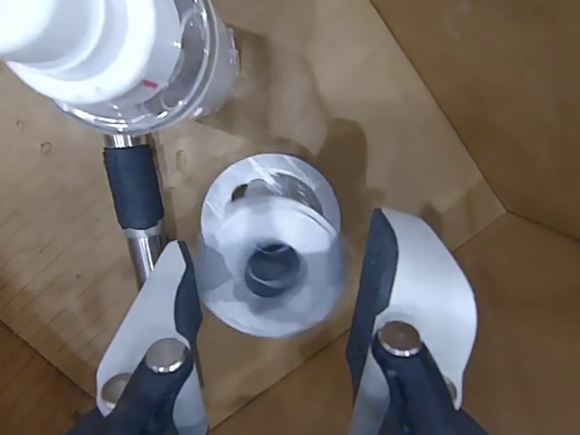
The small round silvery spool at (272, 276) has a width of 4.5 cm.
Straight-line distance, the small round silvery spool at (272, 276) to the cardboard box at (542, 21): 10.2 cm.
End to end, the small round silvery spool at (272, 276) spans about 6.5 cm.
